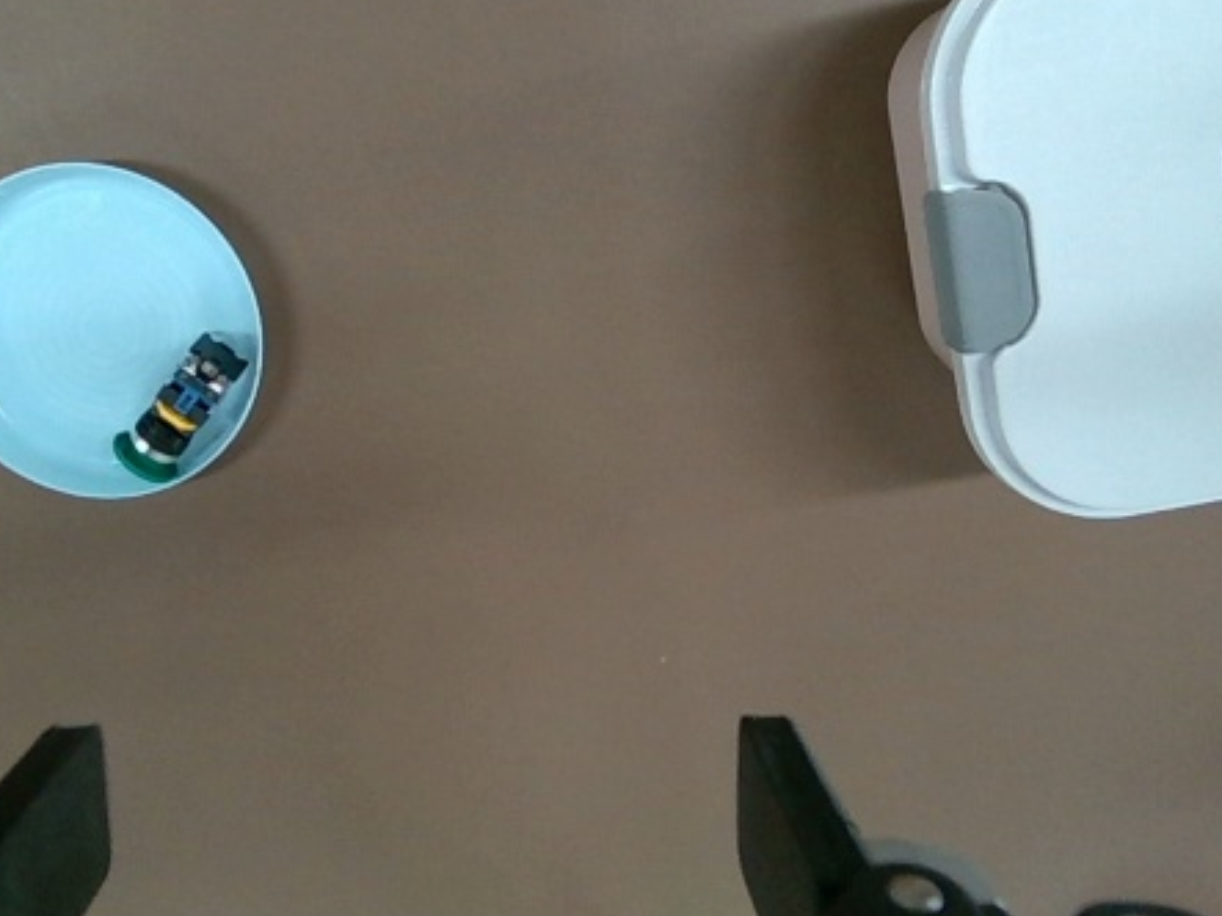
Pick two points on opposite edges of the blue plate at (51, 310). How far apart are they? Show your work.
True span ~ 18.4 cm
Opposite edges: (92, 164), (92, 498)
Span in the image = 498 - 164 = 334 px
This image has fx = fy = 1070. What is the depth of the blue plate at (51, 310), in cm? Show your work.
Distance = focal length * true span / span in the image = 1070 * 18.4 / 334 = 58.9 cm
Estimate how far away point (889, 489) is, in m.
0.59
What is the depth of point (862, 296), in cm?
56.8
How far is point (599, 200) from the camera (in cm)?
56.1
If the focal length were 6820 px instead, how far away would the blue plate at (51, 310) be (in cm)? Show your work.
Distance = focal length * true span / span in the image = 6820 * 18.4 / 334 = 375.7 cm
